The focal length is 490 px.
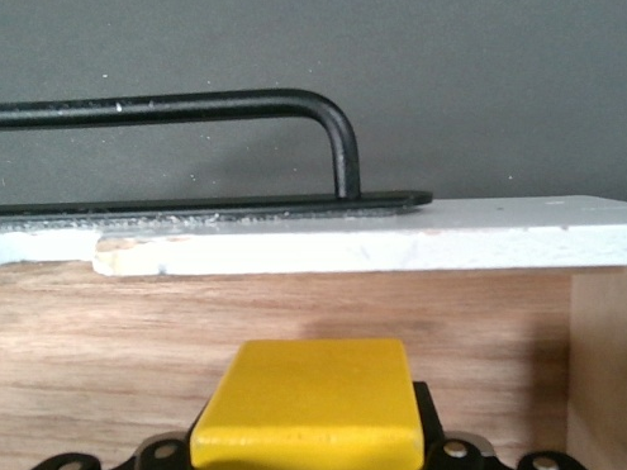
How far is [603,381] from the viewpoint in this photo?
0.497 feet

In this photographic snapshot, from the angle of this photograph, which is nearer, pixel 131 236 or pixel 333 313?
pixel 131 236

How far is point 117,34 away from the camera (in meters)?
0.284

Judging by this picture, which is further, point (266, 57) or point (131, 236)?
point (266, 57)

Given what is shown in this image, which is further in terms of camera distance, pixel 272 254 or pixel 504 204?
pixel 504 204

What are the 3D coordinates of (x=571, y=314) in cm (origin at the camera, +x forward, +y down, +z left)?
(17.8, 3.0, -9.8)

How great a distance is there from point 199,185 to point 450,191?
0.147 meters

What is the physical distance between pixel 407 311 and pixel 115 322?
0.115 meters

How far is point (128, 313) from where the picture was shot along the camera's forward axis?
0.198m

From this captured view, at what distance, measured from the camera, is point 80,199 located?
0.992 ft

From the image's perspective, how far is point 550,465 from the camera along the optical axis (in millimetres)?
103

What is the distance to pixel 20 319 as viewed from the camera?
0.203 metres

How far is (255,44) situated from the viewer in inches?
10.92

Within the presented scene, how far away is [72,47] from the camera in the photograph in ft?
0.943

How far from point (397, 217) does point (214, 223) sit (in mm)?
49

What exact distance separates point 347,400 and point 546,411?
0.118m

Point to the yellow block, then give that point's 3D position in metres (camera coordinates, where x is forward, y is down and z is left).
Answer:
(308, 431), at (0.100, 0.040, 0.001)

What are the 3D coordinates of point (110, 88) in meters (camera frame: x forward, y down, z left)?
(0.289, -0.084, 0.116)
